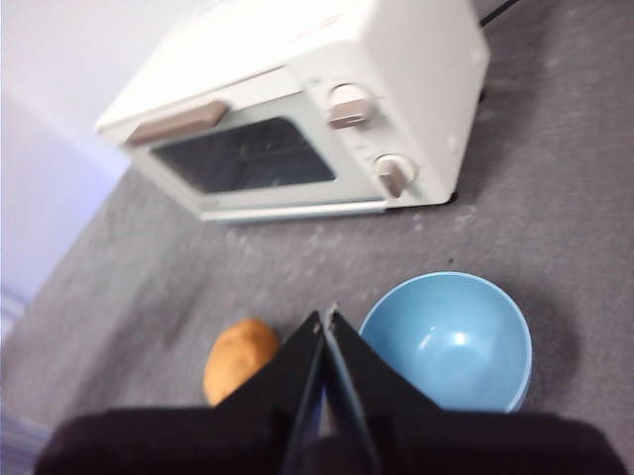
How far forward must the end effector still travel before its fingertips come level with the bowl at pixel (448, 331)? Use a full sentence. Along where the gripper points, the separation between its tips and the bowl at pixel (448, 331) is 18.4 centimeters.
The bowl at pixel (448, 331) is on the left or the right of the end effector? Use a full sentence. Aligning the TCP with the bowl at pixel (448, 331) requires a shift to the right.
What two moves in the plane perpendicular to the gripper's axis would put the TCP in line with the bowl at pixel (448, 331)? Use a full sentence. To line the gripper up with the bowl at pixel (448, 331) in its own frame, it should move 9.7 centimeters to the right and 12.4 centimeters down.
